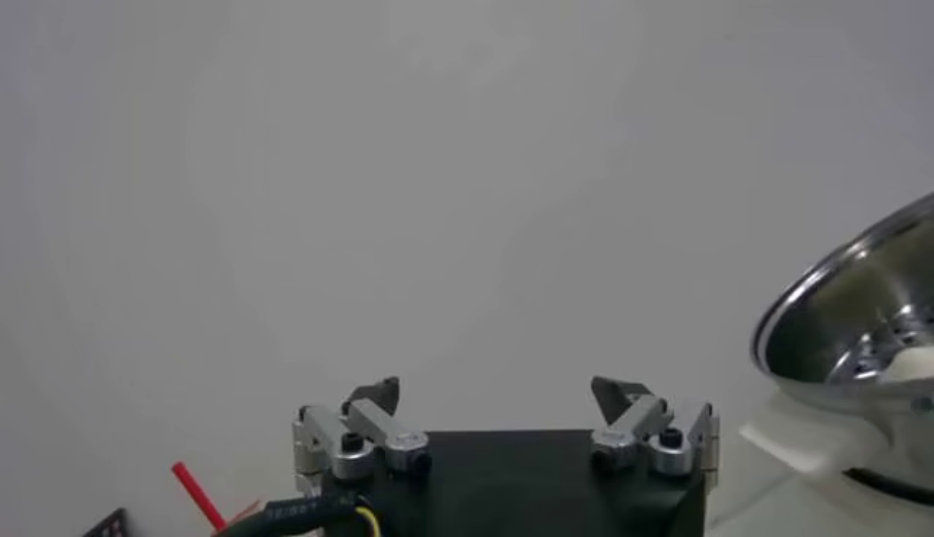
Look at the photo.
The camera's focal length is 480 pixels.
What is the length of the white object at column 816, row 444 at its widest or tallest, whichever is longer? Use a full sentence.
The true length of the white object at column 816, row 444, not its pixel size, is 7.3 cm.
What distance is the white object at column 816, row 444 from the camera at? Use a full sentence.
The white object at column 816, row 444 sits 27.2 cm from the camera.
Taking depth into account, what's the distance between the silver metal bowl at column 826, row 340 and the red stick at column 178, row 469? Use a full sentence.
The straight-line distance between the silver metal bowl at column 826, row 340 and the red stick at column 178, row 469 is 66.6 cm.
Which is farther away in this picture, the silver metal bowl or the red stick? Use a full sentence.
Of the silver metal bowl and the red stick, the more distant from the viewpoint is the red stick.
